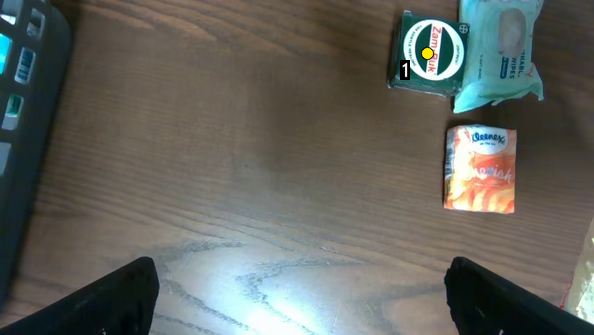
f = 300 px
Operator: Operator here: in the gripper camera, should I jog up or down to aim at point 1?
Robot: up
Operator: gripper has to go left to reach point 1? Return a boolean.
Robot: false
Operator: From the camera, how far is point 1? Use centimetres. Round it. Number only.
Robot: 26
